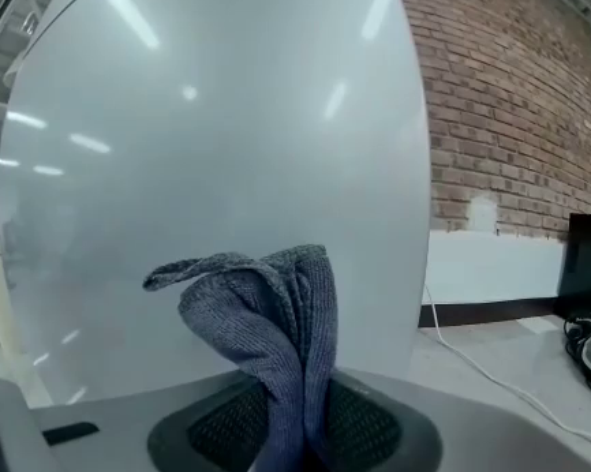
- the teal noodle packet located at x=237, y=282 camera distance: Not visible
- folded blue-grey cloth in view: Yes
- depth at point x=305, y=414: 2.9 inches
